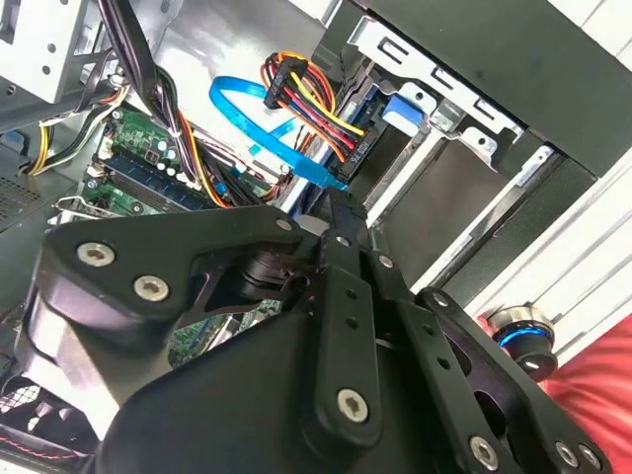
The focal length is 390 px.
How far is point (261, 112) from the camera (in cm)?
33.1
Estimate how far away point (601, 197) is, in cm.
35.4
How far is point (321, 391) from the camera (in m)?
0.062
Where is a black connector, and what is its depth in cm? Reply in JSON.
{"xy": [292, 64], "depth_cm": 17.4}
